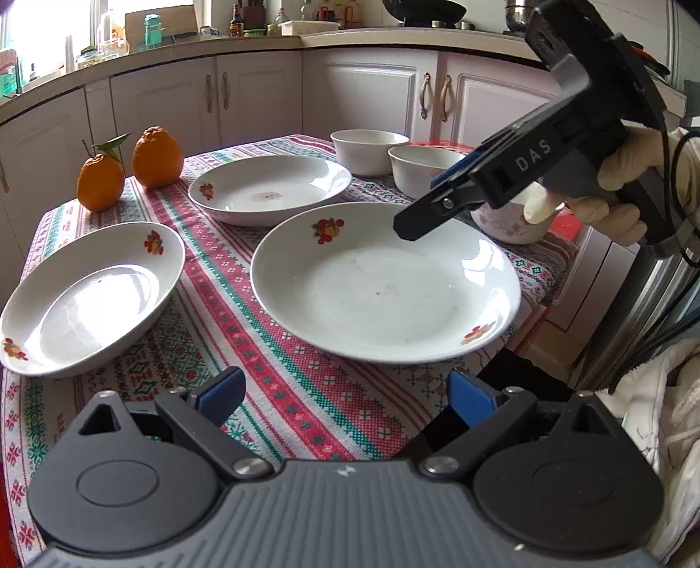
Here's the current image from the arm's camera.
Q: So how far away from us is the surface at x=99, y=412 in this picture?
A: roughly 6.9 centimetres
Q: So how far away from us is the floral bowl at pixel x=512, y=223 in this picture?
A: roughly 27.4 centimetres
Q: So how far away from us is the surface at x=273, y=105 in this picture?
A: roughly 110.9 centimetres
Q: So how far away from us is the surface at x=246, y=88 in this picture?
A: roughly 99.3 centimetres
